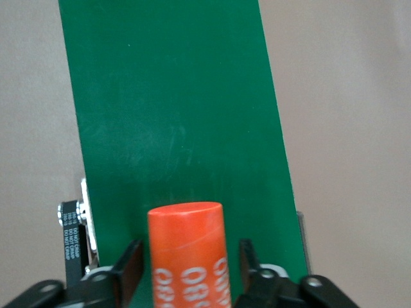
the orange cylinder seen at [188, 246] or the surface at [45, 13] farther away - the surface at [45, 13]
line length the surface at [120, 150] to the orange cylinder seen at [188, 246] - 8.1 centimeters
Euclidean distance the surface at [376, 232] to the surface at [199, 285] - 27.6 centimeters
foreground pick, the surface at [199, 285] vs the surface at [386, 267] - the surface at [199, 285]
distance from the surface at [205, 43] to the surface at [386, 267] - 33.2 centimeters
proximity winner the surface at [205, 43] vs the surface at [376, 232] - the surface at [205, 43]
